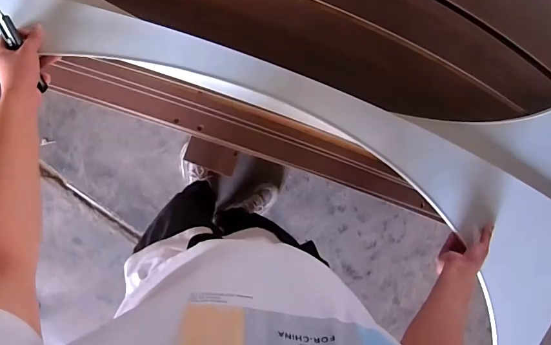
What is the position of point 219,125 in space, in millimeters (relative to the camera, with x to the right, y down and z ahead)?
(-98, -82, 687)

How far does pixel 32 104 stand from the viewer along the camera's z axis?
45.9 centimetres

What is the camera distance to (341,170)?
2.373 ft

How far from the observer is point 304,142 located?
2.229 ft

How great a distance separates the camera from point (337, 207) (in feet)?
5.355

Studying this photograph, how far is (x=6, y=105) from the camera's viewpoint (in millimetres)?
425

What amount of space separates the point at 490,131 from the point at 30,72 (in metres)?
0.814

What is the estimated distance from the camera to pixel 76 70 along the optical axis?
591mm

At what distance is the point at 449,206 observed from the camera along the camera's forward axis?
68.9 cm

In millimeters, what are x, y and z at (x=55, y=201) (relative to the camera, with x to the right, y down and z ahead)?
(-830, 126, 1348)

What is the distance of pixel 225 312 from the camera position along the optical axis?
0.296m

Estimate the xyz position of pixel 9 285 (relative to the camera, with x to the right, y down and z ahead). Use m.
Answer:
(-0.256, 0.122, 0.320)

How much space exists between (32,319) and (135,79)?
422mm

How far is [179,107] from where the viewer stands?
2.170ft
